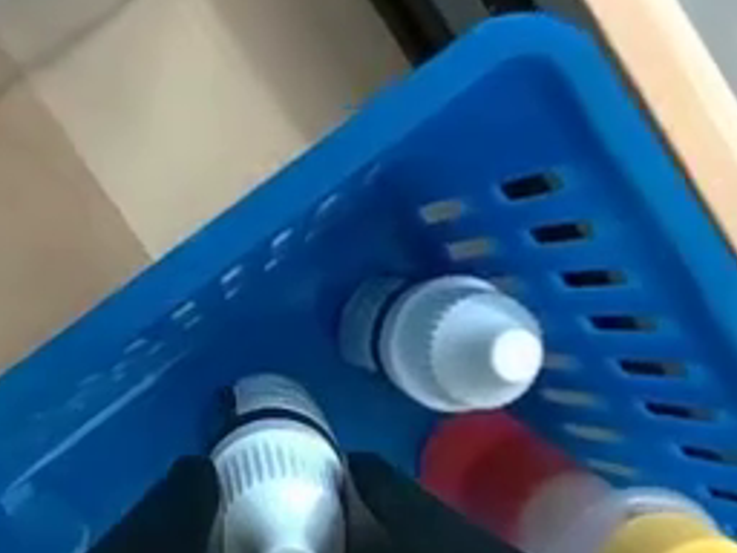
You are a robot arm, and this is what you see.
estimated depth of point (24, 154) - 14.5 centimetres
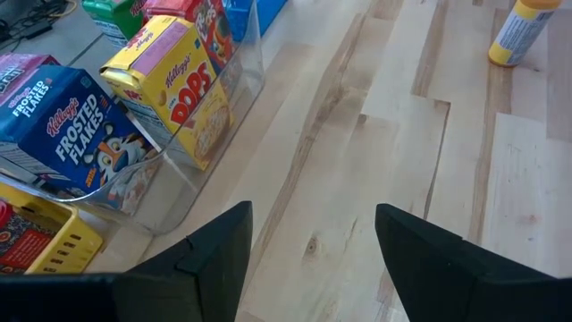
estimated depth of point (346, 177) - 28.0 centimetres
